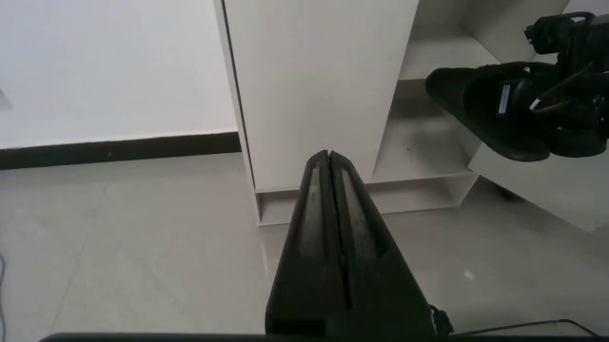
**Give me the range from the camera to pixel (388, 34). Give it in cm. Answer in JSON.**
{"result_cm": 38.5}

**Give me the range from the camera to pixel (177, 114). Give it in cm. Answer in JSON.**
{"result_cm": 69.9}

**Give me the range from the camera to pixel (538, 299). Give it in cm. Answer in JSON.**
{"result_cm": 61.2}

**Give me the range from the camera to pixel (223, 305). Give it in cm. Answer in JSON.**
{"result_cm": 58.2}

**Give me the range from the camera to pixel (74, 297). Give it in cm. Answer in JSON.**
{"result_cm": 58.4}

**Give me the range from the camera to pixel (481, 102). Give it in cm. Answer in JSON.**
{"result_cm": 35.8}

